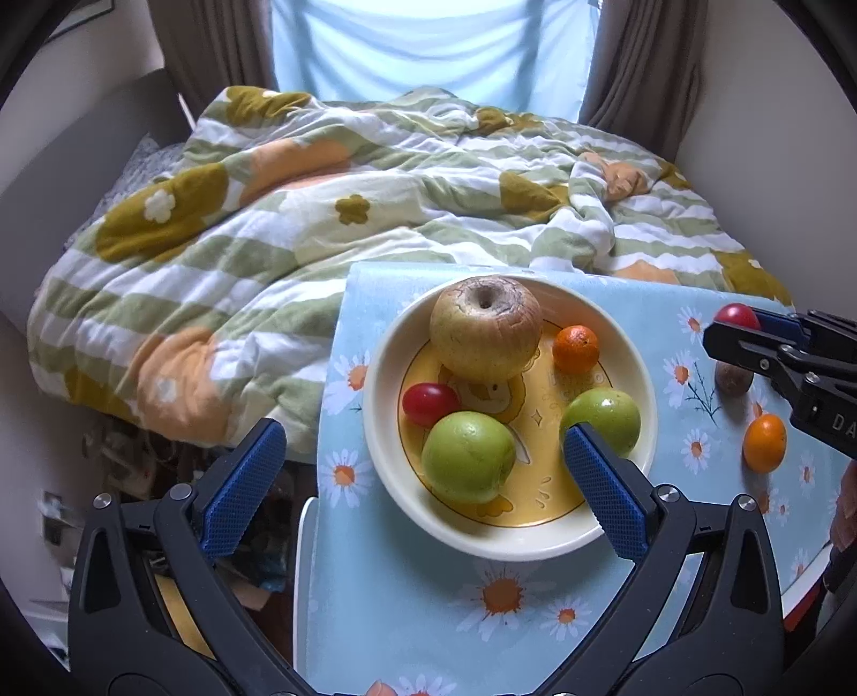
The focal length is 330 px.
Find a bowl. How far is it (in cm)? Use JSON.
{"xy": [514, 541], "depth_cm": 15.6}
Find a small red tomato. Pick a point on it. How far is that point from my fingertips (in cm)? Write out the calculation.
Where the fingertips would meet: pixel (425, 413), depth ~ 13.1 cm
Small red tomato: pixel (430, 404), depth ~ 19.7 cm
Ahead = object depth - fingertip depth = 19.7 - 13.1 = 6.6 cm
Right of the fingertips ~ 0.3 cm
Down from the fingertips ~ 1.2 cm
Straight-line distance = sqrt(ahead**2 + right**2 + down**2) = sqrt(6.6**2 + 0.3**2 + 1.2**2) = 6.7 cm
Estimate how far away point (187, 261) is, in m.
0.494
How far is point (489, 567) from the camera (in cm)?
16.5
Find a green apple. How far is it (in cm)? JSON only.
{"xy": [468, 456], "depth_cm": 15.4}
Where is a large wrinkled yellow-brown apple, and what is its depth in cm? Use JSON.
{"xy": [485, 326], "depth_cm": 18.3}
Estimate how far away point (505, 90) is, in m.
1.111
